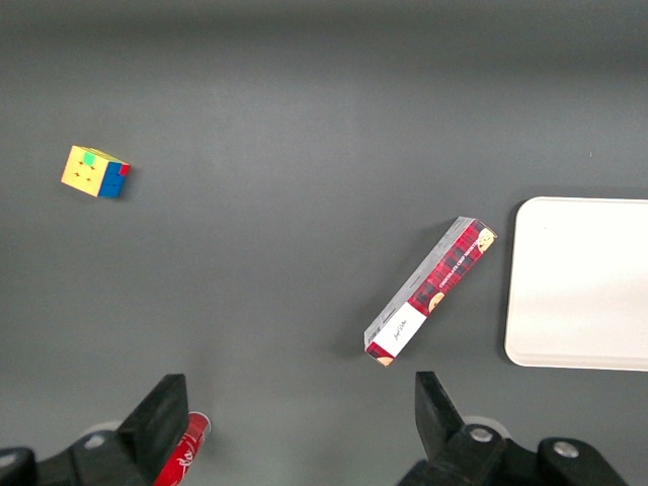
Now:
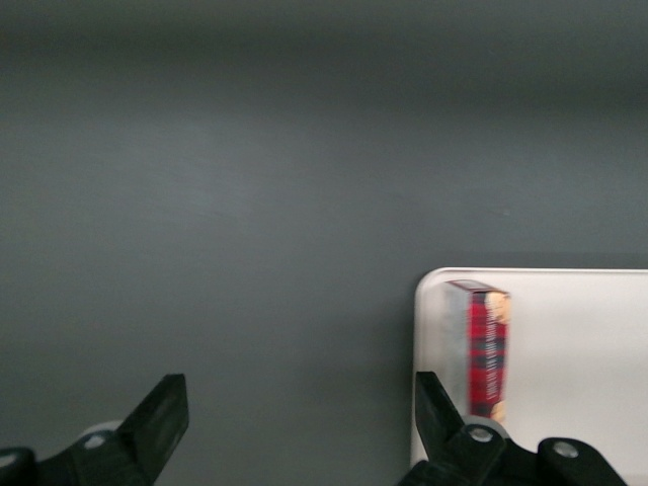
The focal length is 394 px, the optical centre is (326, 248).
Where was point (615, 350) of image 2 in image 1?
out of view
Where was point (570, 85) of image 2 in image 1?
out of view
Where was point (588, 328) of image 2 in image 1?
out of view
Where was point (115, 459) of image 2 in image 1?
on the gripper
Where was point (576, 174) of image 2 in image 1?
out of view
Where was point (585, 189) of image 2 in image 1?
out of view
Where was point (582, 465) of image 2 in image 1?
on the gripper
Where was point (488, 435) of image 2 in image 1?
on the gripper
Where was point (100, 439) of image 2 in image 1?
on the gripper
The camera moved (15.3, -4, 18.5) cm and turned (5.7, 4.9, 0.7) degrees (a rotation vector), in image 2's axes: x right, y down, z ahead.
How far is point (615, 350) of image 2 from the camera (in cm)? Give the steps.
In image 1: out of view, so can't triangulate
Depth by eye ≈ 47.7 cm
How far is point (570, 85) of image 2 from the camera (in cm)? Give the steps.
In image 1: out of view, so can't triangulate
Depth by eye ≈ 47.0 cm
